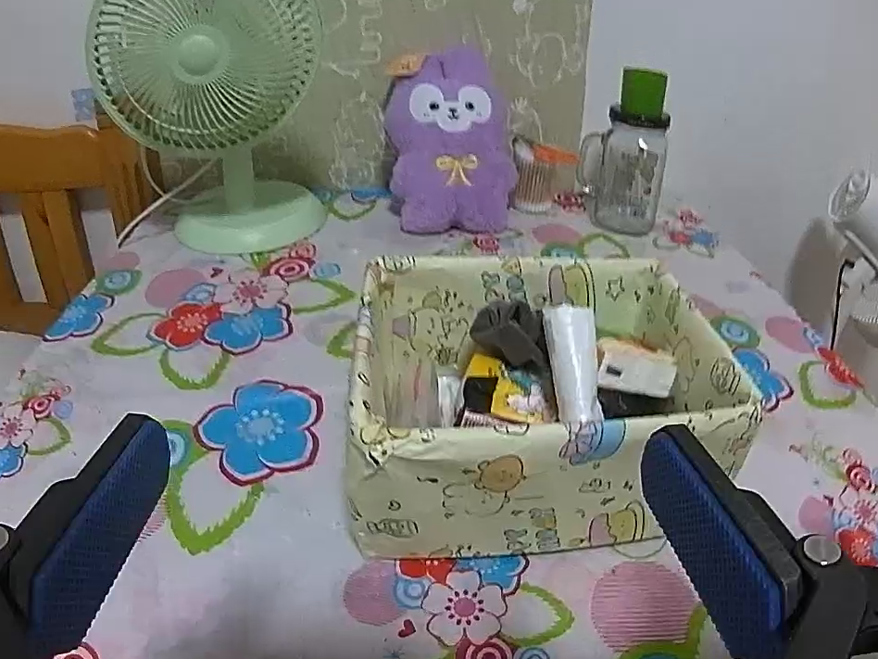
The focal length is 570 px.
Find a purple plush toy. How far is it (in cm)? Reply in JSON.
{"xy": [453, 143], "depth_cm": 59.7}
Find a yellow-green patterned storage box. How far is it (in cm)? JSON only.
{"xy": [545, 490], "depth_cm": 23.2}
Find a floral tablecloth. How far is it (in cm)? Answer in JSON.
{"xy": [249, 592], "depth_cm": 24.3}
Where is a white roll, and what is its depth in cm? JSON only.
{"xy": [569, 361], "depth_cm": 28.3}
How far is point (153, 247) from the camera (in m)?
0.58
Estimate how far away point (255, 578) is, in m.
0.25
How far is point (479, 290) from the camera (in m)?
0.35
